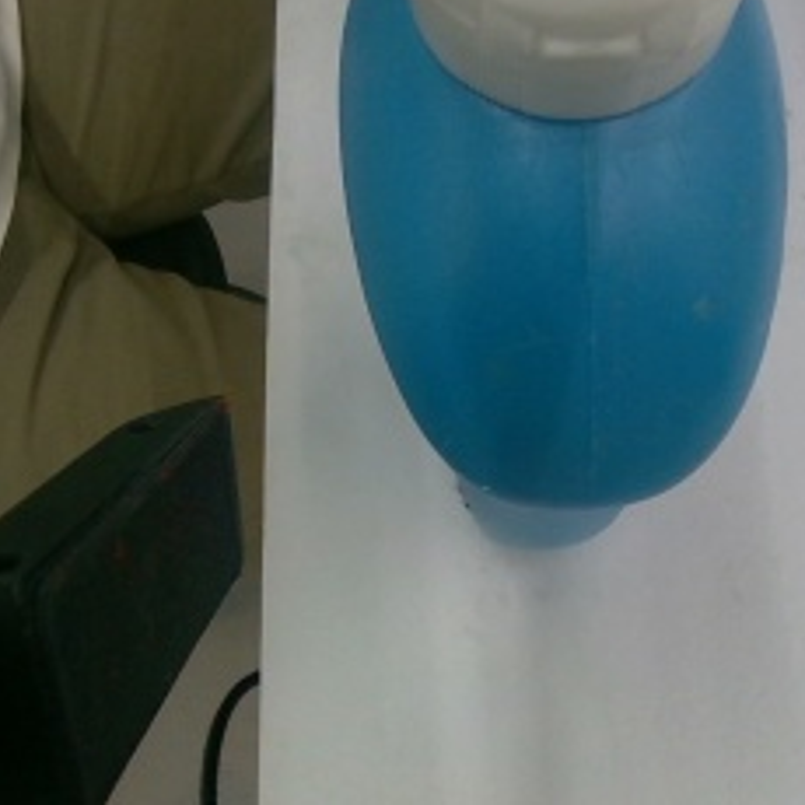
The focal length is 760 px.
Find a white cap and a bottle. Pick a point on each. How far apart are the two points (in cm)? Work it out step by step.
White cap: at (575, 40), depth ≈ 5.9 cm
Bottle: at (565, 99), depth ≈ 6.5 cm
Gap across the image ≈ 0.3 cm
Depth gap = 6.5 − 5.9 = 0.6 cm
Straight-line distance = √(gap across the image² + depth gap²) = √(0.3² + 0.6²) = 0.7 cm
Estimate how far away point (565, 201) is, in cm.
7.1
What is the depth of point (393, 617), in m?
0.226
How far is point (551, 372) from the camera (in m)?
0.079
